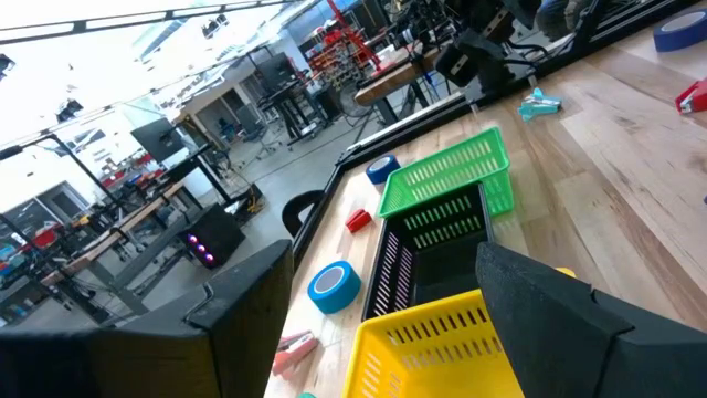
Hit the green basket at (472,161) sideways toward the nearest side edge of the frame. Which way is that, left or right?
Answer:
right
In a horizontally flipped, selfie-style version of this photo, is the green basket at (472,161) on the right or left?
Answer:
left
